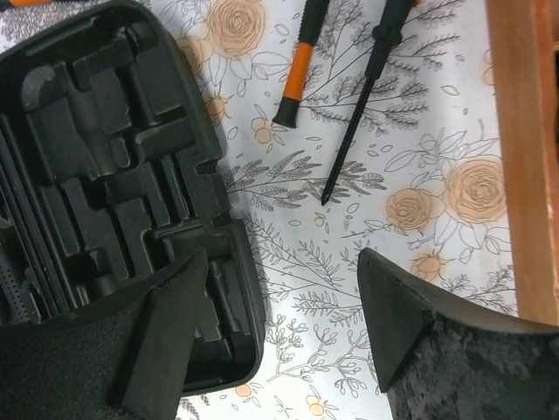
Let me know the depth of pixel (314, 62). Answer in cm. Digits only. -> 20.9
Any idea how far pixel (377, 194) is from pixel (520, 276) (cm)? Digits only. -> 9.5
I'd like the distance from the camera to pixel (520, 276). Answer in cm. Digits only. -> 19.8
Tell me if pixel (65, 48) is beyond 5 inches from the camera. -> yes
